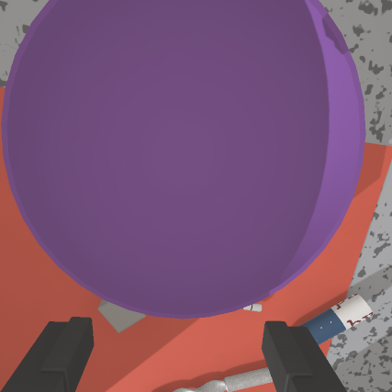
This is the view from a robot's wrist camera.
<question>The cube at (118,316) — how far ahead of the fingertips along the approach axis in centimetres?</question>
<answer>The cube at (118,316) is 11.5 cm ahead.</answer>
<question>is the cube at (118,316) on the gripper's right side
(yes/no)</question>
<answer>No</answer>
